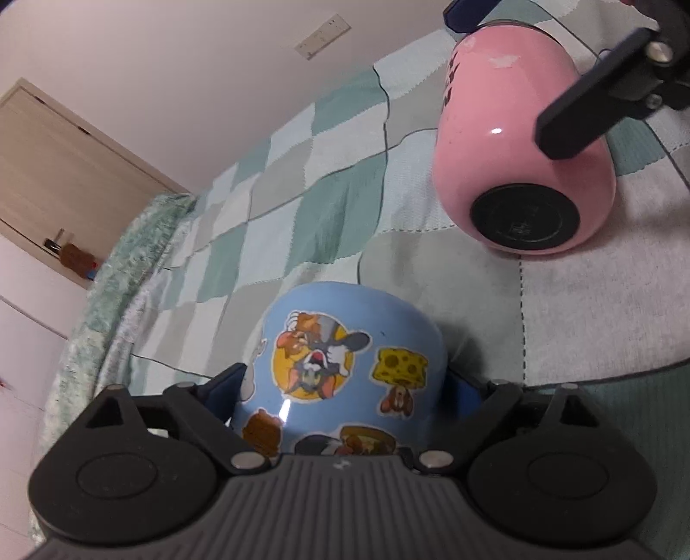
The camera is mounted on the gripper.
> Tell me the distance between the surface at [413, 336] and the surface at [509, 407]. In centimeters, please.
Looks like 3.7 cm.
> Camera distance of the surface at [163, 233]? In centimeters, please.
Estimated at 70.2 cm.
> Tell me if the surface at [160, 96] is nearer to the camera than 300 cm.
yes
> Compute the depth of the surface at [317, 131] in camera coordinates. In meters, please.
Approximately 0.356 m.
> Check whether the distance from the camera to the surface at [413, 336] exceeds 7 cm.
yes
